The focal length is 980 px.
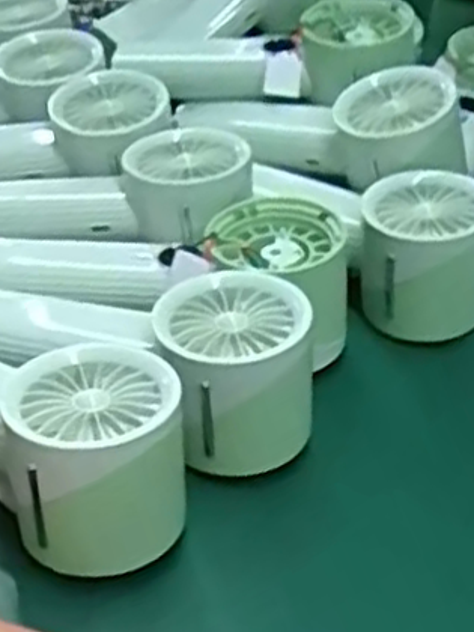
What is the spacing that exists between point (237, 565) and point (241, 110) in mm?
301

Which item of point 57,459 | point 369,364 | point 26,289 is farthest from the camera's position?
point 369,364

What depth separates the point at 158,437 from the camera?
32.9 centimetres

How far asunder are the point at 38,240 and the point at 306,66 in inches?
7.39

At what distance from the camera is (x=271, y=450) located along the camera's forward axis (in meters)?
0.40

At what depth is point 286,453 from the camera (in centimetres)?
39.9

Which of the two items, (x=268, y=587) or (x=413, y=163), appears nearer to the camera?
(x=268, y=587)

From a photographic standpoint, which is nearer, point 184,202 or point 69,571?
point 69,571

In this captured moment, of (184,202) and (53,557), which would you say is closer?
(53,557)

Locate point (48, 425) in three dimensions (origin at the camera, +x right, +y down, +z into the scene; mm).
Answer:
(-64, 37, 334)

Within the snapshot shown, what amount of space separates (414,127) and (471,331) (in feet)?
0.35

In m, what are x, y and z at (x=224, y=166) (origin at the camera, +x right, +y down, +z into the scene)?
(-0.006, -0.072, 0.476)

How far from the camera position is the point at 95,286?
1.487 ft

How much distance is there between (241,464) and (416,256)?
5.31 inches

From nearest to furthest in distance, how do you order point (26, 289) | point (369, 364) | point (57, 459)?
1. point (57, 459)
2. point (26, 289)
3. point (369, 364)

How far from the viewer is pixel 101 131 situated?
1.655ft

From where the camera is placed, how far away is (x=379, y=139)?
0.49 metres

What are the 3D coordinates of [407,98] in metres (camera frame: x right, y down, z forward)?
(0.088, -0.112, 0.513)

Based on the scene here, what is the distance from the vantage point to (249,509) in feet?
1.33

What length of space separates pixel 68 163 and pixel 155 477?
0.758 feet

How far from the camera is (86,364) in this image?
36.5 centimetres

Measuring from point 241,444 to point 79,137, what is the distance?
206 millimetres

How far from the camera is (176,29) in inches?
25.72
